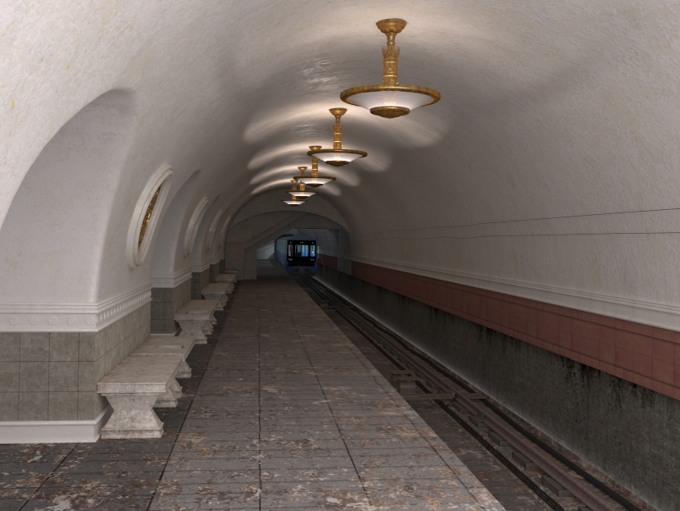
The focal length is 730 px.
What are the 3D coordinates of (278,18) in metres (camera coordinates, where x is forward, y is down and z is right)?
(6.25, -2.05, -0.53)

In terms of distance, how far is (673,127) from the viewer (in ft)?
20.8

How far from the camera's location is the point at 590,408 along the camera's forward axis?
9.35 metres

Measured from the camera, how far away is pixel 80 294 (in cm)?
648

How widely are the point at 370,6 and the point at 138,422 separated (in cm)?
437

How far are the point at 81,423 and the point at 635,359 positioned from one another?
19.0ft

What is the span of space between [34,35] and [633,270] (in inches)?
266

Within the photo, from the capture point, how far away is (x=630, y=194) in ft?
25.1

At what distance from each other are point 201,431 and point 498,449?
489 cm

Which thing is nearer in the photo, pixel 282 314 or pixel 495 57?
pixel 495 57

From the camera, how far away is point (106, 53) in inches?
163

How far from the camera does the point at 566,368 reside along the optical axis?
1007 centimetres

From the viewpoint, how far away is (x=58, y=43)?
3480mm

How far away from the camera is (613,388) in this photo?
8755 millimetres

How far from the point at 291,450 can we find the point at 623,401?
4.32 metres

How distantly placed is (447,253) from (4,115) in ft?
43.1

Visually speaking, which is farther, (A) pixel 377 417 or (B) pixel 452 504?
(A) pixel 377 417

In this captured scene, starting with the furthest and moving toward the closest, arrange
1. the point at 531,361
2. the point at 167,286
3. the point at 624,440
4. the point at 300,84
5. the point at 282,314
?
the point at 282,314, the point at 167,286, the point at 531,361, the point at 300,84, the point at 624,440

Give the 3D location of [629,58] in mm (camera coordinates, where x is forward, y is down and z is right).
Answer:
(6116, -1670, 2460)

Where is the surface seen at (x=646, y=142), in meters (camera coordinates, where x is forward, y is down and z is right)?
(6.88, -1.08, 2.92)

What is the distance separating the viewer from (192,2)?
467 centimetres

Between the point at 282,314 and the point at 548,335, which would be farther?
the point at 282,314

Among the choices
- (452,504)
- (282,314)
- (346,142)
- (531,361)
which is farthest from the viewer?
(282,314)
